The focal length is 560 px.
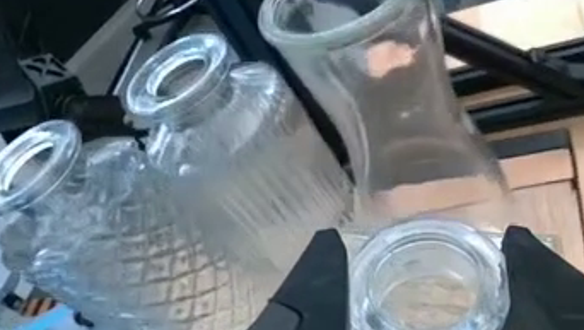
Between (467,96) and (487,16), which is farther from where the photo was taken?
(487,16)

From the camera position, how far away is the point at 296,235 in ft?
0.669

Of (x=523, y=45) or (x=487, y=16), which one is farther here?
(x=487, y=16)

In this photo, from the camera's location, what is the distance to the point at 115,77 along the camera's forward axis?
8.377 ft

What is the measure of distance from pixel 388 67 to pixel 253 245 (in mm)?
90

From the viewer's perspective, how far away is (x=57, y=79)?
1.787ft

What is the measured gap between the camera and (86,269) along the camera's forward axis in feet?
0.586

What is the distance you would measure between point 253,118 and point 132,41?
107.26 inches

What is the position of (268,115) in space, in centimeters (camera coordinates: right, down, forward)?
(-0.6, -1.5, 17.6)

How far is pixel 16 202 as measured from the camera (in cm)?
17.4

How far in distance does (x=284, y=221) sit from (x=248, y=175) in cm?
2.7

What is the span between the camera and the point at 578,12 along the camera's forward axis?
1.684 ft

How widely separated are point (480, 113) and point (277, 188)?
0.329m

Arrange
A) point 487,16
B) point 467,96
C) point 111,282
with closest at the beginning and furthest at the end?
1. point 111,282
2. point 467,96
3. point 487,16

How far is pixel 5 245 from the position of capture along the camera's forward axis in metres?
0.184

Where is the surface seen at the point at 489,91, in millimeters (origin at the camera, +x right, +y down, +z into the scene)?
(177, -66, 481)

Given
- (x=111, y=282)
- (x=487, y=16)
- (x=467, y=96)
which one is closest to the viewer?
(x=111, y=282)

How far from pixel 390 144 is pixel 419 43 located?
0.120 ft

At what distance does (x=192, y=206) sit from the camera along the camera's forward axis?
184mm

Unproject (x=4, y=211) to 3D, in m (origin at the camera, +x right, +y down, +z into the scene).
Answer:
(-0.083, 0.014, 0.173)

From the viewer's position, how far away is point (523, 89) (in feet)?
1.519

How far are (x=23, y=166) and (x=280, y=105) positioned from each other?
8.1 cm
